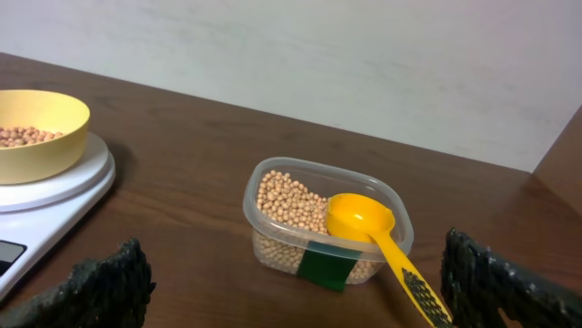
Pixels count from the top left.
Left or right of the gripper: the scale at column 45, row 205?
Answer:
For the scale at column 45, row 205, it's left.
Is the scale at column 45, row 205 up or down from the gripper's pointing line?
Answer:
Move down.
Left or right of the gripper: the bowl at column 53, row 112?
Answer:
For the bowl at column 53, row 112, it's left.
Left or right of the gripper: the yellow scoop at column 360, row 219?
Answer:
For the yellow scoop at column 360, row 219, it's right.
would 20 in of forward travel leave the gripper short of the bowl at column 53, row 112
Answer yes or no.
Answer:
No
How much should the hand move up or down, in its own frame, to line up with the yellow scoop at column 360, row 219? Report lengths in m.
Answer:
The gripper should go 0.098 m down.
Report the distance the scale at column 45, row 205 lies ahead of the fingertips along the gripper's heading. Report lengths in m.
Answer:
I'd say 0.153 m.
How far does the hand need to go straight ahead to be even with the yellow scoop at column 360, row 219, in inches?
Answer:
Roughly 6.6 in ahead of the tips.
